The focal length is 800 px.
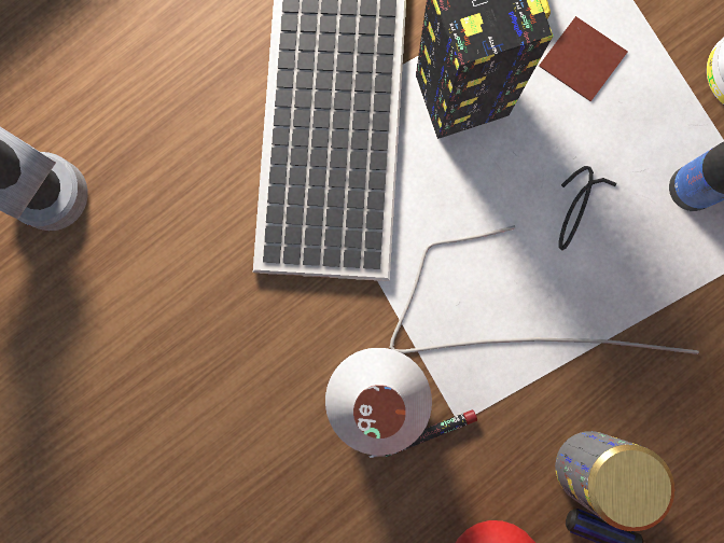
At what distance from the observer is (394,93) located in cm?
77.2

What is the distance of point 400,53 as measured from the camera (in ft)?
2.547

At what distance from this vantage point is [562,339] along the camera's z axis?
755 millimetres

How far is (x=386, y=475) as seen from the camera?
0.748 m

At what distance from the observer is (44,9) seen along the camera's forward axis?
80.3 centimetres

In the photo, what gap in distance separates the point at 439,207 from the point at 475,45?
8.36 inches

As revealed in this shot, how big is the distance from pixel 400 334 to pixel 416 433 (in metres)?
0.209

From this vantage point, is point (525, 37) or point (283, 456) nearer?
point (525, 37)

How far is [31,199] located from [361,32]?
1.136 feet

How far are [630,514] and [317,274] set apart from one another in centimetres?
33.6

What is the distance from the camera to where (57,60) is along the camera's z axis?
2.614ft

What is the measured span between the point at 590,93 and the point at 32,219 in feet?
1.790

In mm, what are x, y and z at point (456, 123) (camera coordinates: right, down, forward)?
(87, -137, 744)

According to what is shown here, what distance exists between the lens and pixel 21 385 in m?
0.762

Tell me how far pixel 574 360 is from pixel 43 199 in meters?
0.514

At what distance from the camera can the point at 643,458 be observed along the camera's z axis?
0.628 m

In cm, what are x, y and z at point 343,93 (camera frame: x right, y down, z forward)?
(-1.8, -17.1, 77.0)

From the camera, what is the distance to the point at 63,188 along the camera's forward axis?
2.450 ft

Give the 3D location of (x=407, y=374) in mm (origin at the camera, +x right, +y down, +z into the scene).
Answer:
(31, 71, 551)

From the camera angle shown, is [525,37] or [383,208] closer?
[525,37]
